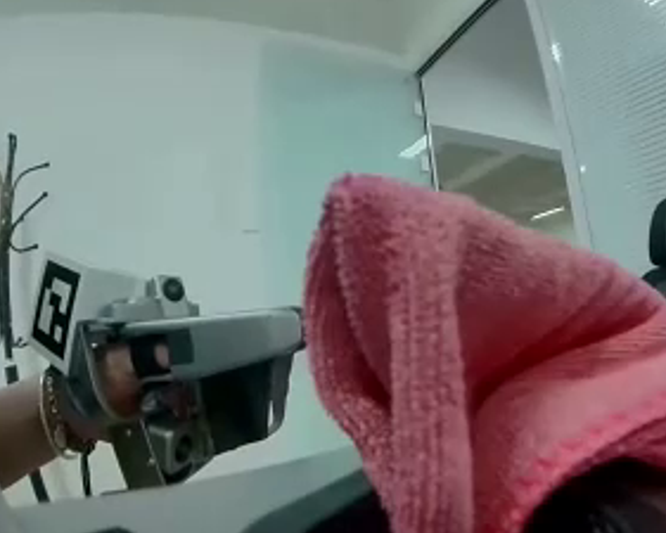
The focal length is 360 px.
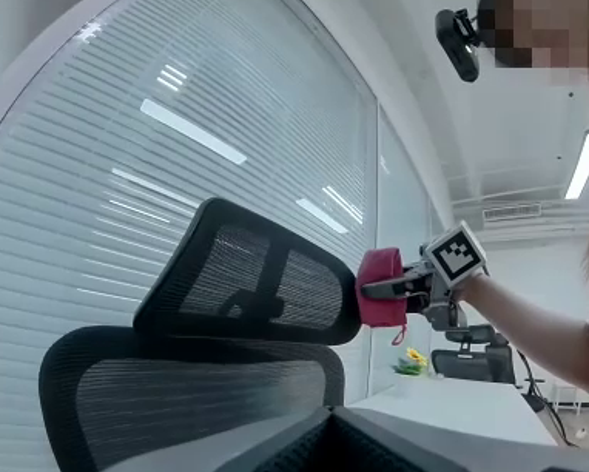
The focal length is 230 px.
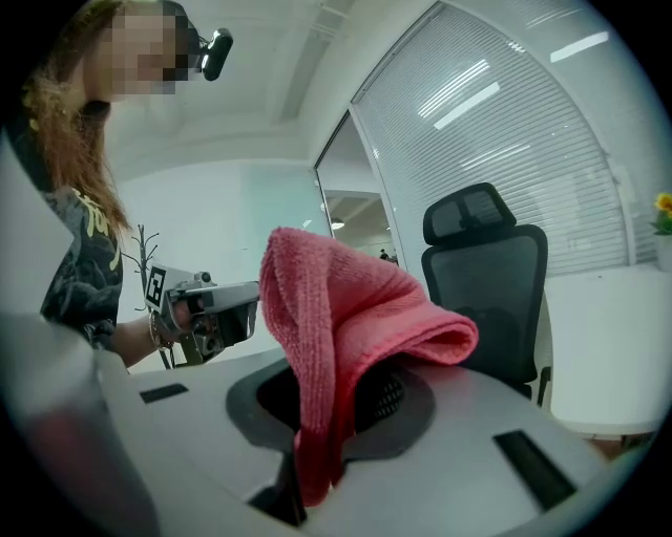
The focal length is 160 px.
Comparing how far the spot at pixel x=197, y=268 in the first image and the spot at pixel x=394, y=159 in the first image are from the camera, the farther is the spot at pixel x=394, y=159 in the first image.
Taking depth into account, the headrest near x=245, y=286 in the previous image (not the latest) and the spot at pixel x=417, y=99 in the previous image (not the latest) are 2.84 metres apart.
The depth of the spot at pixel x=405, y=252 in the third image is 0.94 metres.
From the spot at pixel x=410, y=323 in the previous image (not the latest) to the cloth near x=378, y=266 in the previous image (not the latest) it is 1.13 metres.
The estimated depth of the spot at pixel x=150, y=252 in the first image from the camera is 1.53 metres.
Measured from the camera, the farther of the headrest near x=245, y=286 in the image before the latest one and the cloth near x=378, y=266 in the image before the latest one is the cloth.
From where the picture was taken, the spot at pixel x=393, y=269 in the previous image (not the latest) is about 0.34 metres away.
